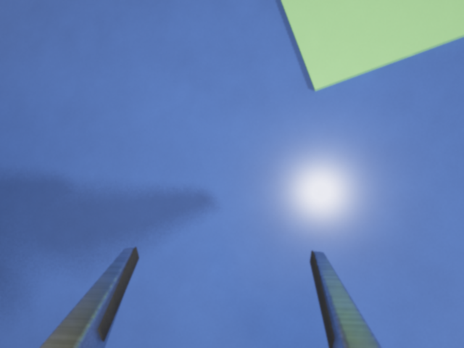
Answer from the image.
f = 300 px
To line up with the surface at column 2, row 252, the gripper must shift left.
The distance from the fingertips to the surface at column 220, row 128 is 8.4 cm.
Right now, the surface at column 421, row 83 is 13.4 cm from the gripper tips.
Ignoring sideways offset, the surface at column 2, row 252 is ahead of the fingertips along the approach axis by 5.4 cm.
